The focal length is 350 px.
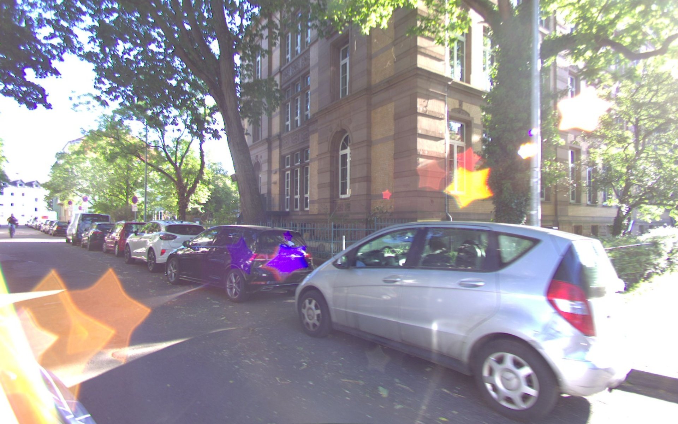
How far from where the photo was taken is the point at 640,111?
14599 mm

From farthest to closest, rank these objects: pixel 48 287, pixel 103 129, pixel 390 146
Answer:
pixel 103 129
pixel 390 146
pixel 48 287

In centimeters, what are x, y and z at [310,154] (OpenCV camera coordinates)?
(-142, -333, 2164)

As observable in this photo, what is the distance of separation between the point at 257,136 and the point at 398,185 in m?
15.6

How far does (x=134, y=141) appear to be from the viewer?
26.9m

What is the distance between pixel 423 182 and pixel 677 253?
6890mm

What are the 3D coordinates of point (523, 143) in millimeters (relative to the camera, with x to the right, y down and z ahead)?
(4984, -1720, 9264)

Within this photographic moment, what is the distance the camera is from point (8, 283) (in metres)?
7.90

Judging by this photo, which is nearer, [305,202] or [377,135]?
[377,135]

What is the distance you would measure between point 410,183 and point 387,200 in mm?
1353

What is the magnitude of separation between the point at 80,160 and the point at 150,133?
19.3m

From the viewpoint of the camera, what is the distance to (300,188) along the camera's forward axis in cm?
2116

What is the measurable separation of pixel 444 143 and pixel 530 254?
36.4 feet

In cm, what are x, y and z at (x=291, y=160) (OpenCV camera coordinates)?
(-257, -301, 2157)

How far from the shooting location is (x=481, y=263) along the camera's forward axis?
4058 millimetres

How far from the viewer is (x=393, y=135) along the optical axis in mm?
13753

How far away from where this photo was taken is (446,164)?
44.2 feet

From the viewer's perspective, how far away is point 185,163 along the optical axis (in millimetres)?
30731

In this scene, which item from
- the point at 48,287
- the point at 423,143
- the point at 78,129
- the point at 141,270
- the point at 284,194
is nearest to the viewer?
the point at 48,287

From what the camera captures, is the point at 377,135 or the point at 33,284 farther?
the point at 377,135

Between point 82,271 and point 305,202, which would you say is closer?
point 82,271

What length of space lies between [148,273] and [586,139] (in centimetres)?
1814

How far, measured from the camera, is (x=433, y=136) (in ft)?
43.0
